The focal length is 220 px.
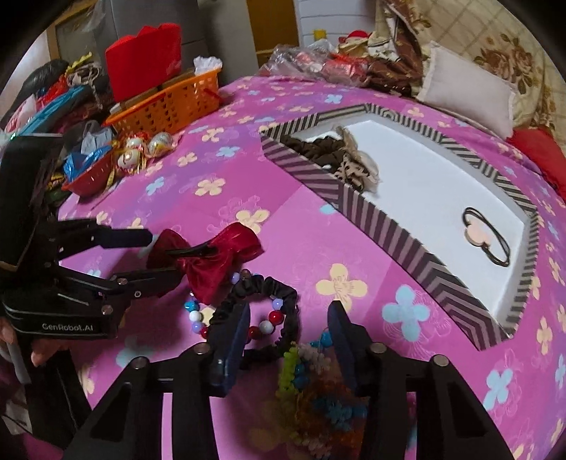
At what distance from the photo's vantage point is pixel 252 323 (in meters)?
0.15

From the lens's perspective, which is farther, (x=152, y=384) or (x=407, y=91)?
(x=407, y=91)

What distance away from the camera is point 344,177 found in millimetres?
197

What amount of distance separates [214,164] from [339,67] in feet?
2.38

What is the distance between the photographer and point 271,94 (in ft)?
1.62

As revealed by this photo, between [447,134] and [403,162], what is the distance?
0.586ft

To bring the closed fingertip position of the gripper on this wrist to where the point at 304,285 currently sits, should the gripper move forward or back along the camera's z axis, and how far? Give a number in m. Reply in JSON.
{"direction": "forward", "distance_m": 0.031}

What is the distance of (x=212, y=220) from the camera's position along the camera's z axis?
213mm

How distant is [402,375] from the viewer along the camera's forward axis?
0.191 ft

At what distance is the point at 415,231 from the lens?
175mm

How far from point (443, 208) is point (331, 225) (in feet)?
0.43

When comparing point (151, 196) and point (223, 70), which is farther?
point (223, 70)

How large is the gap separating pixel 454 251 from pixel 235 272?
195 millimetres

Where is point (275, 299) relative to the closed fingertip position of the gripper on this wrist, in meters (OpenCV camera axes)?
(-0.008, -0.004, 0.019)

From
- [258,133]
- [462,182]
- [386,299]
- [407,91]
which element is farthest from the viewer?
[407,91]

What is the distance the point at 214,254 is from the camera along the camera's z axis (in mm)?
162

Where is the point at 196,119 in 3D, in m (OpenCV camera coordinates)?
(-0.225, -0.338, 0.451)

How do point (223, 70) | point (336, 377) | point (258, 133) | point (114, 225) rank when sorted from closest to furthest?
point (336, 377), point (114, 225), point (258, 133), point (223, 70)

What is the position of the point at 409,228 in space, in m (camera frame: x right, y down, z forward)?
(0.115, -0.021, 0.177)

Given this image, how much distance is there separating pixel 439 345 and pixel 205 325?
0.565 feet

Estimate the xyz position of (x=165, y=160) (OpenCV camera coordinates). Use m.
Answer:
(-0.218, -0.166, 0.330)

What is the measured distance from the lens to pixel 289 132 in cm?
26.7

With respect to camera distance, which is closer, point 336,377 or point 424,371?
point 424,371

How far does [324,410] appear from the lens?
0.318 feet

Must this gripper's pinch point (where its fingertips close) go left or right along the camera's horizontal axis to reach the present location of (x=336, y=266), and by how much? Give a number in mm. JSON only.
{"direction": "right", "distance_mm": 39}

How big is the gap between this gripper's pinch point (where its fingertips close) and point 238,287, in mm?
36

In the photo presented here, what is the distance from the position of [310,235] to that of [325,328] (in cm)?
8.2
